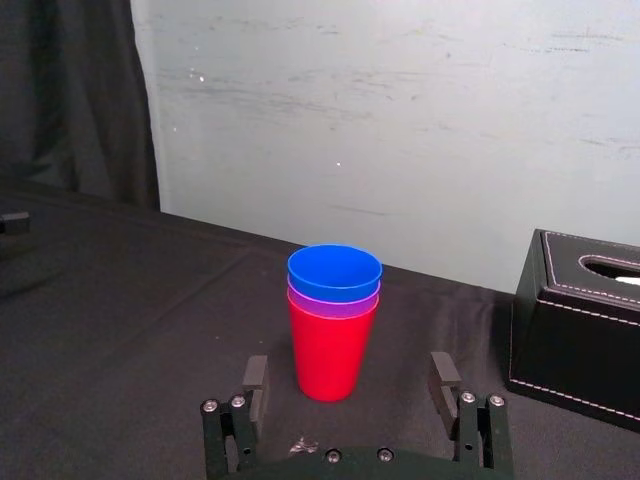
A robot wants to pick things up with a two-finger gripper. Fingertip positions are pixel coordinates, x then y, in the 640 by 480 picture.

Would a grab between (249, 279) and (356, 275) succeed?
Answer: No

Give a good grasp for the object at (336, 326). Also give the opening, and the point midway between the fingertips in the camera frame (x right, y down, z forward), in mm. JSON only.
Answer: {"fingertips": [[272, 294], [392, 304]], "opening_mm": 85, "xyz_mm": [6, 38, 278]}

